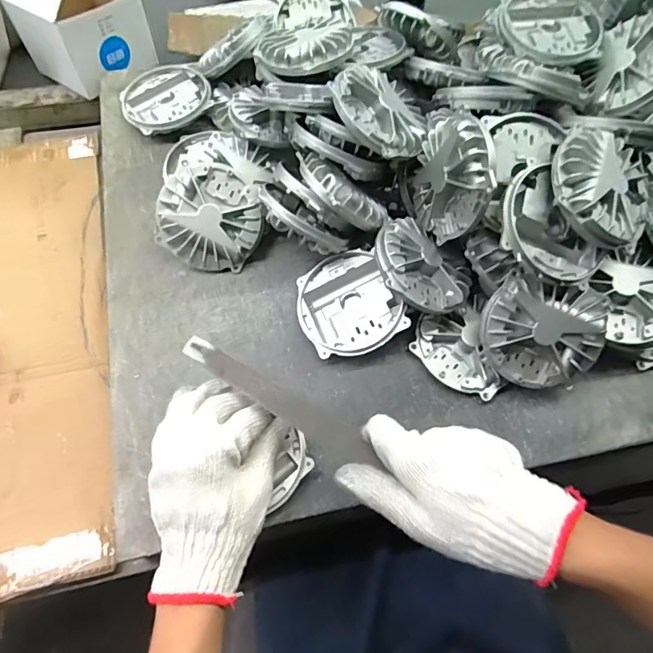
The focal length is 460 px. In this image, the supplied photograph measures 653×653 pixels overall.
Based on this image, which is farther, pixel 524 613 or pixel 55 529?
pixel 524 613

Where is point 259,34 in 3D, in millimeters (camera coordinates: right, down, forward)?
(-82, -361, 573)

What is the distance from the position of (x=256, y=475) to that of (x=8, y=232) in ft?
1.612

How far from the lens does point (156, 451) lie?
36.6 centimetres

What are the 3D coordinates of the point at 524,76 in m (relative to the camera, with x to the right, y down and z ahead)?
(0.199, -0.252, 0.467)

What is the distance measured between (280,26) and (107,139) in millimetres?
267

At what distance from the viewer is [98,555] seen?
17.63 inches

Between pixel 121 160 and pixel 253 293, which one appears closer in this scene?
pixel 253 293

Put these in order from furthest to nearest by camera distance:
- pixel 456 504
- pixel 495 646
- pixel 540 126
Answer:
pixel 495 646 > pixel 540 126 > pixel 456 504

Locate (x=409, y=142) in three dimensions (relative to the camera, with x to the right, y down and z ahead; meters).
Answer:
(0.082, -0.180, 0.453)

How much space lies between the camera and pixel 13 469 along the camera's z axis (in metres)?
0.480

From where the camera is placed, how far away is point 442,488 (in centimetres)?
31.2

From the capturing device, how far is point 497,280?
0.443 metres

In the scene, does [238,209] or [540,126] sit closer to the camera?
[540,126]

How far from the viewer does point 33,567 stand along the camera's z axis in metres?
0.435

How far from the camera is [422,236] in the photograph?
18.61 inches

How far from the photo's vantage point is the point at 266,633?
1.607 feet

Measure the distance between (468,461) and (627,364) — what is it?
0.894 feet

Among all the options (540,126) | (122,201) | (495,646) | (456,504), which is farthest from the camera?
(122,201)

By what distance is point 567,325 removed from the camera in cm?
42.1

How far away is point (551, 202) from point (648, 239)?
0.426 ft

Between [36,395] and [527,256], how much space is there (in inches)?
20.85

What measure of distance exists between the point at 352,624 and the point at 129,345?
37.1 centimetres
